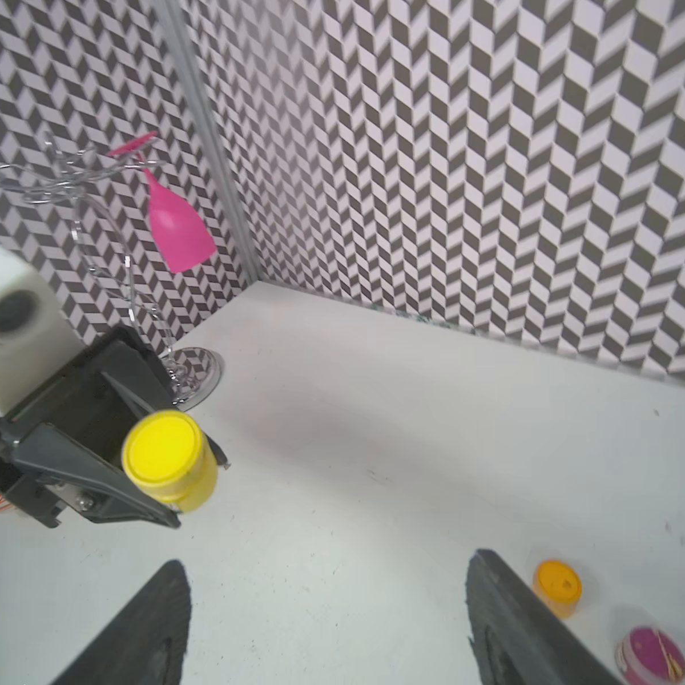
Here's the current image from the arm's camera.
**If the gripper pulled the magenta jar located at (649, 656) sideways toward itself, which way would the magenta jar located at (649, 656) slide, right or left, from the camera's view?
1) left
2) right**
1)

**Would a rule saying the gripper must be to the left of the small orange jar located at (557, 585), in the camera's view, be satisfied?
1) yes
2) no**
1)

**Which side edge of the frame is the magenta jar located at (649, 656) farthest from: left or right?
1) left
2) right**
1)

